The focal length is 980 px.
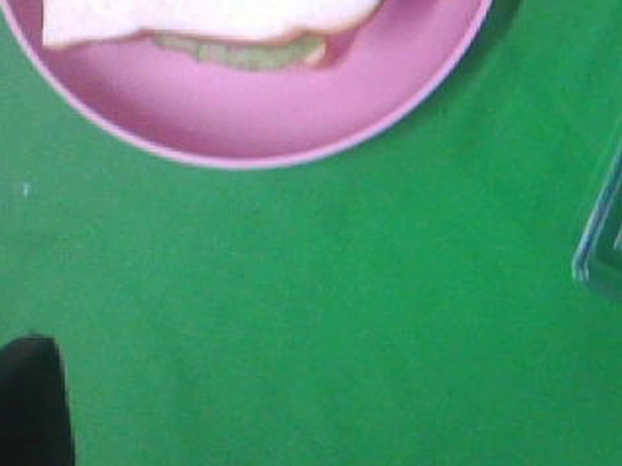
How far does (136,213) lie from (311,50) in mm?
106

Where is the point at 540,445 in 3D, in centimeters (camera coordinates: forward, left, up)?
(39.2, -9.1, -8.3)

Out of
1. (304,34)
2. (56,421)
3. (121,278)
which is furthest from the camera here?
(121,278)

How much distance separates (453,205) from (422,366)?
0.07 metres

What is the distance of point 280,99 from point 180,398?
131 mm

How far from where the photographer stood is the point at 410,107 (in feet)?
1.18

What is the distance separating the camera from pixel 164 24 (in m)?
0.35

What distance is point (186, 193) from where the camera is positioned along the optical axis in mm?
414

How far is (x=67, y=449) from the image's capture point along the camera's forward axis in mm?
127

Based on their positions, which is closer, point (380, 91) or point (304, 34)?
point (304, 34)

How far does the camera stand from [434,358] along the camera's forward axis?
39.9 cm

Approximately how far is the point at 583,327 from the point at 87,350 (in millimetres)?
204

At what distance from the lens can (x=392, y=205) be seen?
0.40 metres

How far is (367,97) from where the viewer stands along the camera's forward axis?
379mm

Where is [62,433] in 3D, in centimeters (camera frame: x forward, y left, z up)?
(12.5, 3.0, -2.4)

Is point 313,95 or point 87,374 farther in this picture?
point 87,374

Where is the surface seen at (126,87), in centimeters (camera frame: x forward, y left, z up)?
(39.6, 7.3, 5.8)

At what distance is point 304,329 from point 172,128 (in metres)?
0.10

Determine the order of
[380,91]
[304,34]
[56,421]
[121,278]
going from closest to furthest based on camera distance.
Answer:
[56,421]
[304,34]
[380,91]
[121,278]

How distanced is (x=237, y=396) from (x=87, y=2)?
0.555 feet

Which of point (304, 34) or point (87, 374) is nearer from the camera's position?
point (304, 34)

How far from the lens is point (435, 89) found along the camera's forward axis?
1.275 ft

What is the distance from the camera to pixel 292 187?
0.40 m
